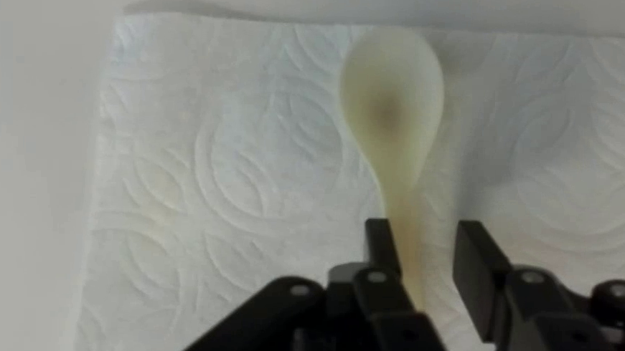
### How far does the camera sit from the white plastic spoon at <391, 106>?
About 18.1 cm

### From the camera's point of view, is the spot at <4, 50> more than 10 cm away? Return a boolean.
True

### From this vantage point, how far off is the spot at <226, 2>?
About 19.5 cm

